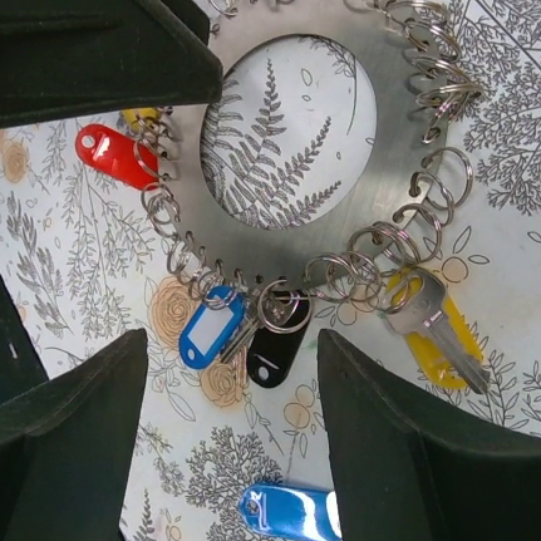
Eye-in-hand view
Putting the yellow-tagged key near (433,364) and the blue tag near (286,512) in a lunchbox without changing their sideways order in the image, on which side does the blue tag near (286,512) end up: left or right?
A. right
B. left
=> B
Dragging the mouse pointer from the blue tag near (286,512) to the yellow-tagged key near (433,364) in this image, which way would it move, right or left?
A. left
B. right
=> B
